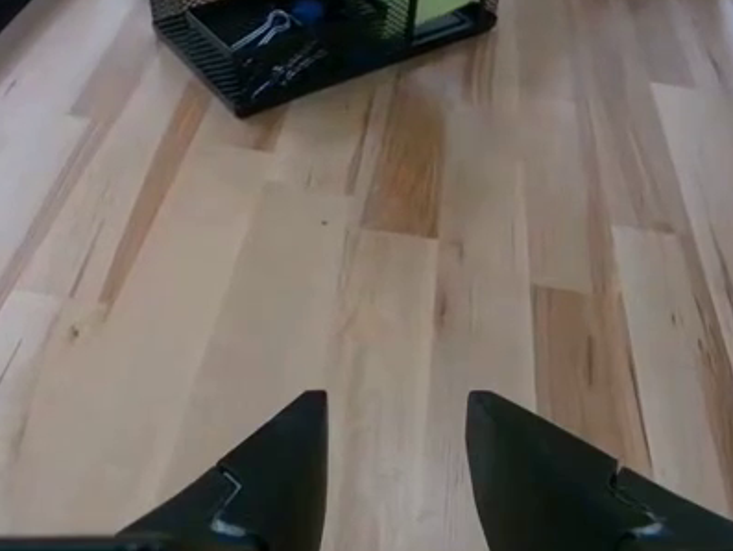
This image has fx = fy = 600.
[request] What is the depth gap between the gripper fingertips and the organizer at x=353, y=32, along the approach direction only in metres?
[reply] Roughly 0.297 m ahead of the tips.
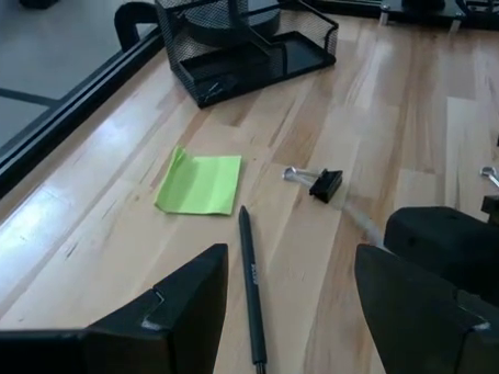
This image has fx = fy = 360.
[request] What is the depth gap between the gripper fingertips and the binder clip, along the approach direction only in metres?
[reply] Roughly 0.227 m ahead of the tips.
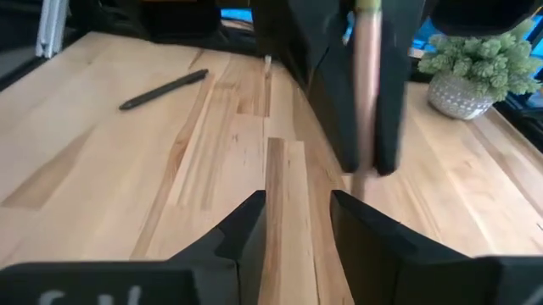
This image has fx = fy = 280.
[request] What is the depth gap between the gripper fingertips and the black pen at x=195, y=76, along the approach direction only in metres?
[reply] Roughly 0.315 m ahead of the tips.
